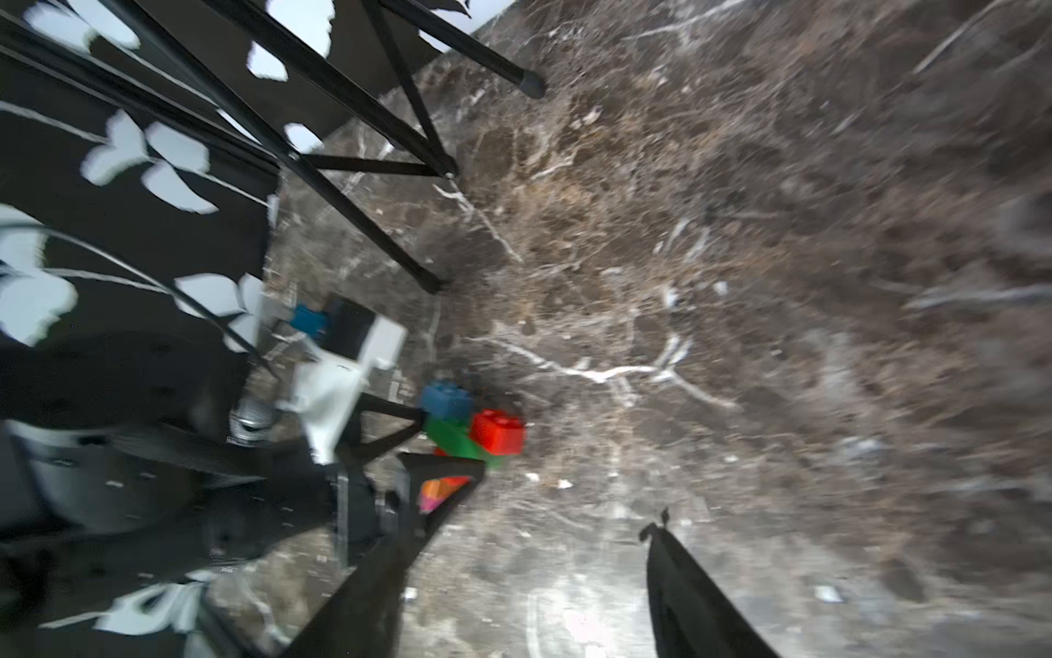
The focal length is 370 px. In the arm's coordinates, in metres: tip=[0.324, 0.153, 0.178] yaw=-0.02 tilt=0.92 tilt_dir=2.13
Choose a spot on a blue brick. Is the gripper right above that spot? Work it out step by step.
Blue brick: at (447, 403)
Going straight down, the gripper lands at: (682, 490)
Offset right in the picture: about -0.175 m
Offset up in the picture: about 0.057 m
Picture right, in the arm's axes = (cos(yaw), sin(yaw)) = (cos(-0.02), sin(-0.02)) = (1.000, -0.020)
Picture up, in the arm's axes = (-sin(yaw), cos(yaw)) = (0.020, 1.000)
Move = offset right * picture right + offset up * picture up = -0.175 * (1.000, -0.020) + 0.057 * (0.020, 1.000) = (-0.174, 0.060) m
Goal = tip + move = (0.324, 0.153) + (-0.174, 0.060) = (0.150, 0.213) m
Distance to move = sqrt((-0.174)^2 + 0.060^2) = 0.184 m
Lined up (within 0.02 m)? 0.184 >= 0.02, so no
